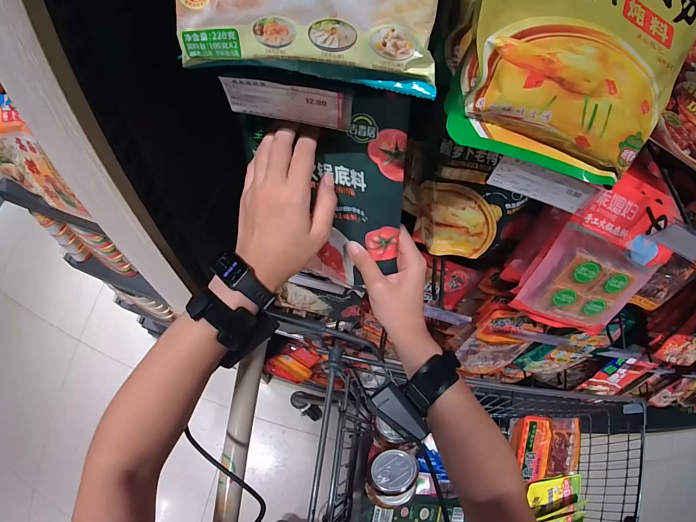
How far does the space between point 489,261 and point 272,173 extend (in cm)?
44.6

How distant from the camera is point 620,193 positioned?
1.033 ft

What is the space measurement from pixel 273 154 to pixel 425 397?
0.27 m

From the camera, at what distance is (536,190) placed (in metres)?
0.26

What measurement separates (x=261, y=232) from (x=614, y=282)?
0.46 m

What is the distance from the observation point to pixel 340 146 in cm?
29.3

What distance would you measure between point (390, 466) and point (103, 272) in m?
0.74

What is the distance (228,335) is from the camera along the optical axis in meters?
0.27

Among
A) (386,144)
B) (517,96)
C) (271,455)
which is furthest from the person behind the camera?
(271,455)

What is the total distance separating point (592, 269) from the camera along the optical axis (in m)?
0.39

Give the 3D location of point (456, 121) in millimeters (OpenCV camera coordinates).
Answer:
(73, -92, 217)

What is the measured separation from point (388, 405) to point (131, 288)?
64.7 centimetres

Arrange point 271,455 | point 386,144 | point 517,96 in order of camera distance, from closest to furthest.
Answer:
point 517,96
point 386,144
point 271,455

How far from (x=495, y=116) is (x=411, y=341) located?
0.754 ft

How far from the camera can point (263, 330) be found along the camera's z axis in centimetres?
33.1

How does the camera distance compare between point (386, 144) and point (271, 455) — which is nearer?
point (386, 144)

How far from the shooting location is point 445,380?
327 mm

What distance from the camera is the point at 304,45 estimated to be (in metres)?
0.16

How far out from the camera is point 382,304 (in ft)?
1.16

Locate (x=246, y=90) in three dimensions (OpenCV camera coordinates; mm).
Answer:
(-76, -130, 240)

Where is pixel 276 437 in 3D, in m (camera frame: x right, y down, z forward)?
(-0.246, 0.632, 1.136)

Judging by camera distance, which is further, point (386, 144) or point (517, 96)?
point (386, 144)
